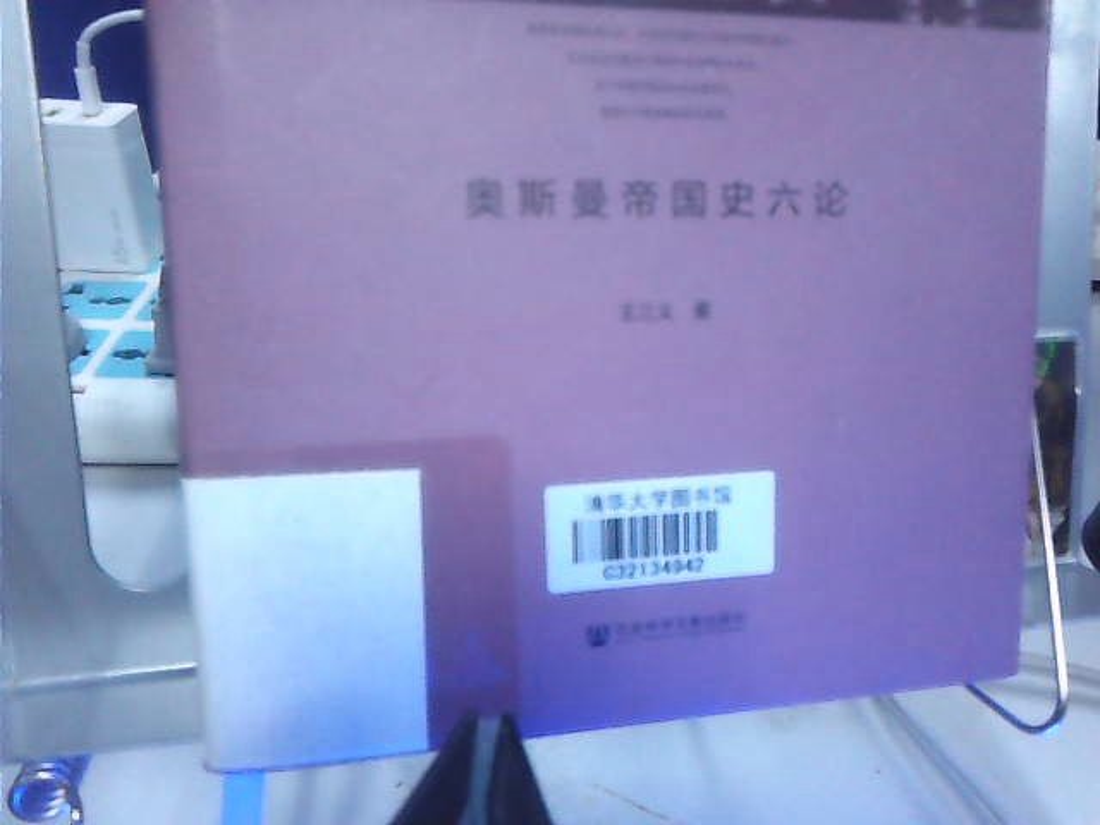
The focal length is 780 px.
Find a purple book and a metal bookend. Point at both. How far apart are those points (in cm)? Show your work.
Purple book: at (604, 344), depth ≈ 12.7 cm
Metal bookend: at (35, 516), depth ≈ 16.1 cm
Gap across the image ≈ 12.0 cm
Depth gap = 16.1 - 12.7 = 3.4 cm
Distance = √(gap across the image² + depth gap²) = √(12.0² + 3.4²) = 12.5 cm
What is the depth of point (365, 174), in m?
0.116
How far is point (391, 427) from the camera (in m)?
0.123
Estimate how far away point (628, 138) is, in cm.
12.2
